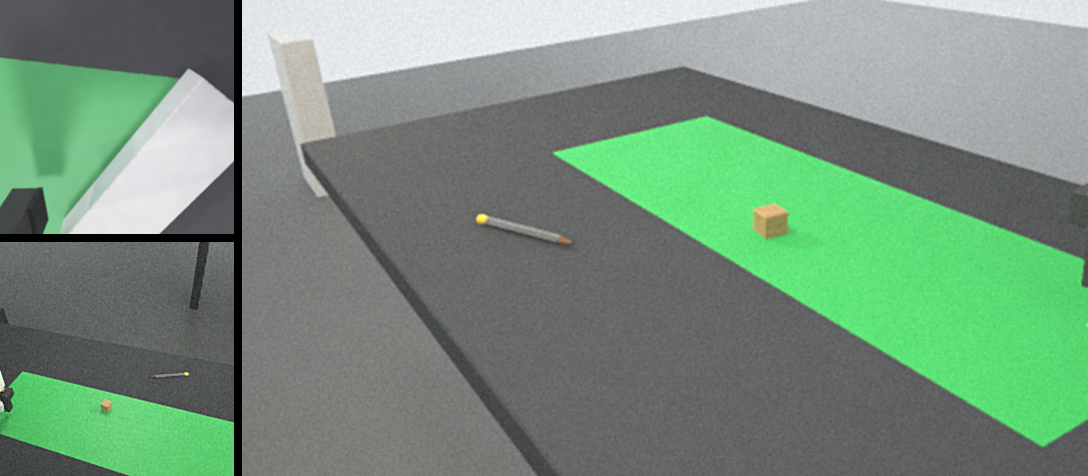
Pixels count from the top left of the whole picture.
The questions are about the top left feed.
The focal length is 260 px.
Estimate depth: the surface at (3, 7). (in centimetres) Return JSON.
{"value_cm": 10.9}
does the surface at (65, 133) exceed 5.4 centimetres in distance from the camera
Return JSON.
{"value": true}
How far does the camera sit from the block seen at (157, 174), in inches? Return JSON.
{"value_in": 4.5}
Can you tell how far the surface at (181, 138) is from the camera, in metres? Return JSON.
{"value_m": 0.108}
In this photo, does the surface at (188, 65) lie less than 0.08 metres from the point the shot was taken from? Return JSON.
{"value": false}
